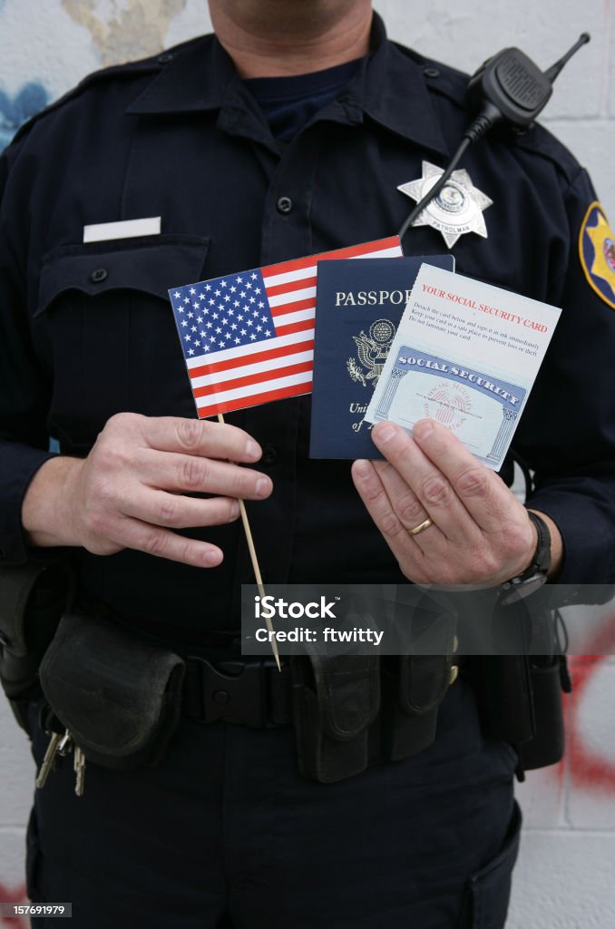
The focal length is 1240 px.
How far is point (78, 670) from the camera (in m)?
0.87
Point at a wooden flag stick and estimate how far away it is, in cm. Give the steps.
Position in the image: (255, 565)
Endpoints: (219, 413), (280, 669)
Span in the image = √((280 - 219)² + (669 - 413)²) = 263 px
Real span ≈ 16.9 cm
Distance from the camera = focal length × real span / span in the image = 1240 × 16.9 / 263 = 79.7 cm
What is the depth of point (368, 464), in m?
0.77
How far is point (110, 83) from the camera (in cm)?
94.2
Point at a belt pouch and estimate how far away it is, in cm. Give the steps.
Position in the image: (417, 673)
Endpoints: (398, 759), (432, 591)
Span in the image = √((432 - 398)² + (759 - 591)²) = 171 px
Real span ≈ 11.9 cm
Distance from the camera = focal length × real span / span in the image = 1240 × 11.9 / 171 = 86.3 cm
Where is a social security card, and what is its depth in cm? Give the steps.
Position in the image: (463, 359)
Endpoints: (410, 430), (501, 288)
Span in the image = √((501 - 410)² + (430 - 288)²) = 169 px
Real span ≈ 10.3 cm
Distance from the camera = focal length × real span / span in the image = 1240 × 10.3 / 169 = 75.6 cm
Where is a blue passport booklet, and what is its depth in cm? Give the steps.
Position in the image: (356, 346)
Endpoints: (326, 457), (378, 259)
Span in the image = √((378 - 326)² + (457 - 259)²) = 205 px
Real span ≈ 12.9 cm
Distance from the camera = focal length × real span / span in the image = 1240 × 12.9 / 205 = 78.0 cm
